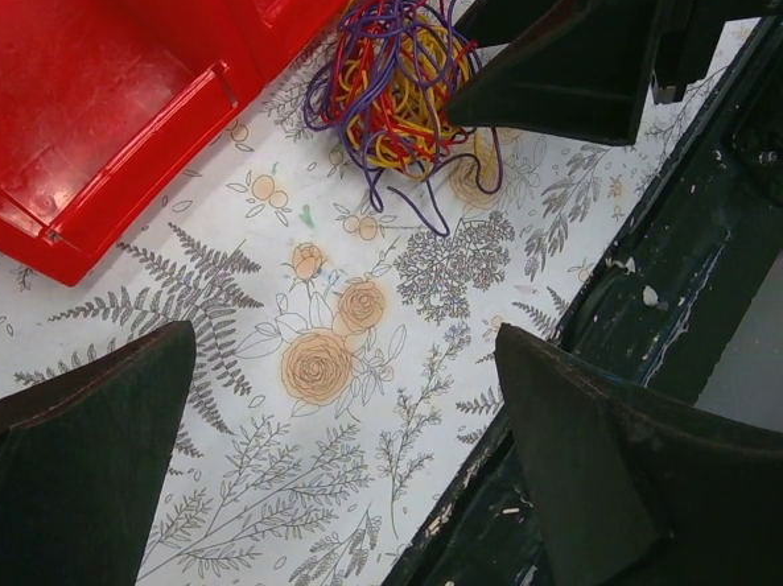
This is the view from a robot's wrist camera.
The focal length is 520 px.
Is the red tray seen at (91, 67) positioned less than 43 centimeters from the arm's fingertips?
yes

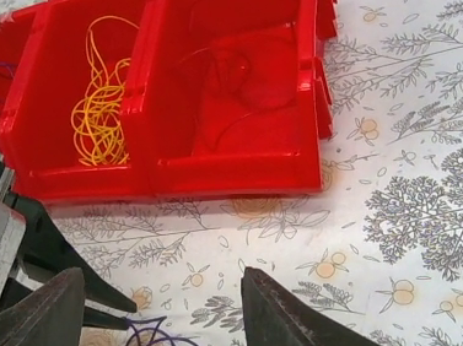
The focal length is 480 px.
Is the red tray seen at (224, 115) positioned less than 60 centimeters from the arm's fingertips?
yes

